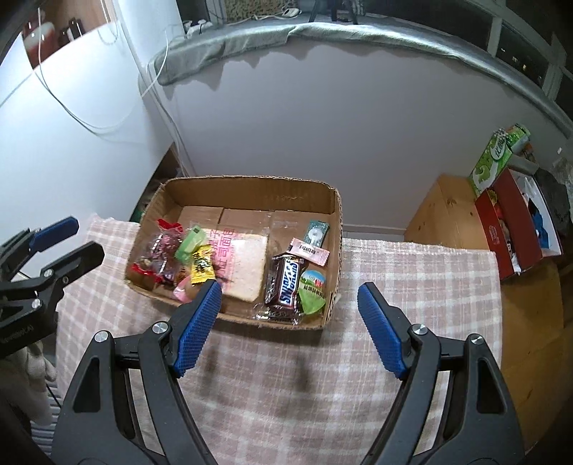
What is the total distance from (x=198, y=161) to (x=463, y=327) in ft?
2.98

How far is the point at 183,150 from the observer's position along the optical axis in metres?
0.74

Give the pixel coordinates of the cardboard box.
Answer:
[333,229]

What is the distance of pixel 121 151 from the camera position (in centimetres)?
46.0

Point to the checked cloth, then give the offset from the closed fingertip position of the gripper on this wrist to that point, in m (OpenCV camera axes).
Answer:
[412, 272], offset (0.164, 0.025, 0.125)

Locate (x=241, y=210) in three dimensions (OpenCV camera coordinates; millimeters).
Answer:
(-69, -24, 326)

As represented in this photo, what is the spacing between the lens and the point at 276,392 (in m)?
0.20

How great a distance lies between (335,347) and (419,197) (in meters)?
0.78

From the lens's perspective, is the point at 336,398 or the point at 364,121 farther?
the point at 364,121

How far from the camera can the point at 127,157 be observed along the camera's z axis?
0.49m

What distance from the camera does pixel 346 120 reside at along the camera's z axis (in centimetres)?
56.1

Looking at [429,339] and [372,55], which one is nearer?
[429,339]

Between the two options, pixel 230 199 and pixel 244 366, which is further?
pixel 230 199

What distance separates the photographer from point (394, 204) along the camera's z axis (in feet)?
2.76

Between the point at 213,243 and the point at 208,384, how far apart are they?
180mm

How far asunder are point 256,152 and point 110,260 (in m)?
0.56

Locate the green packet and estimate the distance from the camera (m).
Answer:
(312, 291), 0.230 m

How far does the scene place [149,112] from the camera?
0.53 meters

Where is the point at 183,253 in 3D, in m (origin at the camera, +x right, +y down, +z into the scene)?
(-0.124, 0.032, 0.240)

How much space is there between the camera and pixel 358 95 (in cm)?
48.3
